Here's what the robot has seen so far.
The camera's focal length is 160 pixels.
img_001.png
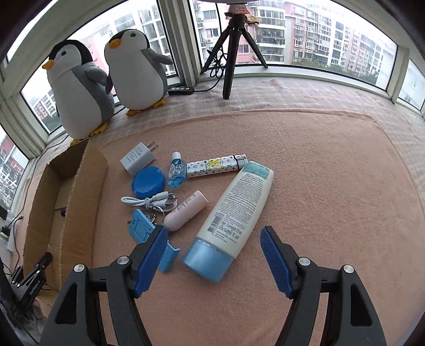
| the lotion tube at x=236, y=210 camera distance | 6.2 in |
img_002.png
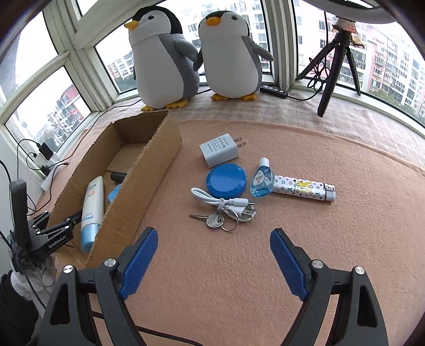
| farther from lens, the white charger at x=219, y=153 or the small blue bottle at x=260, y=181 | the white charger |
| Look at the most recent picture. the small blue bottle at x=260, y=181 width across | 1.0 in |
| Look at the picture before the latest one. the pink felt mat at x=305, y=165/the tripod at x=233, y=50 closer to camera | the pink felt mat |
